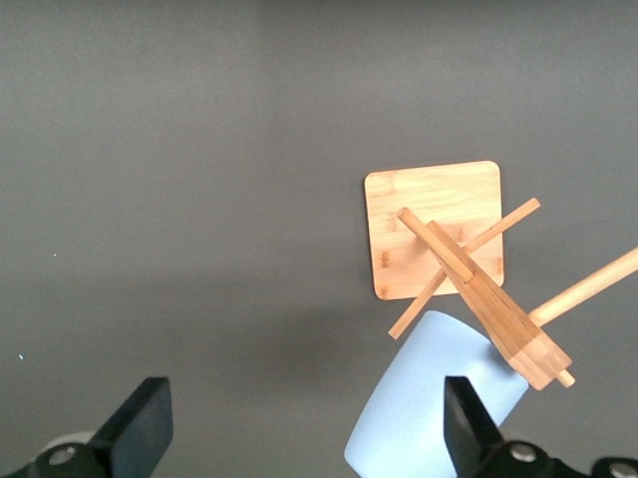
Input: In this picture, how far from the camera is pixel (564, 168), in inches? Number only.
Output: 21.6
Input: whether pixel (559, 357) is farther from the viewer than pixel (314, 311)
True or false?
Output: false
Input: does the camera sit more than 9.9in from pixel (460, 380)
True or false?
Output: false
Input: From this vantage point, how far off is pixel (206, 340), in inches? Number only.
Output: 24.3
Input: What distance is there between pixel (531, 89) and pixel (559, 357), in inches? Number only.
Output: 15.5
Input: What's the depth of pixel (48, 262) in this frame, in inches? Number only.
Output: 23.9
